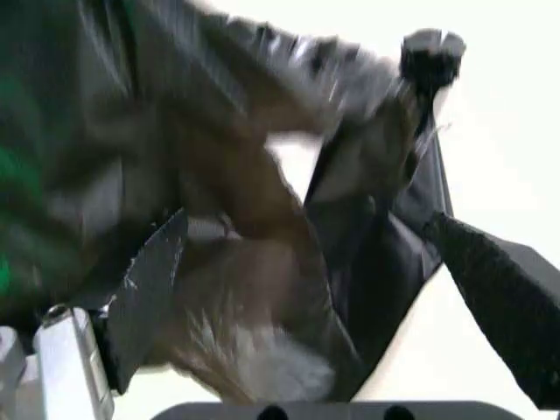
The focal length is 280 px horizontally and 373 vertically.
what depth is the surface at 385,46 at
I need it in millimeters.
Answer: About 427 millimeters
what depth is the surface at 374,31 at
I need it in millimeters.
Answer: About 437 millimeters
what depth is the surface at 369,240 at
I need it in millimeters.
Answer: About 349 millimeters
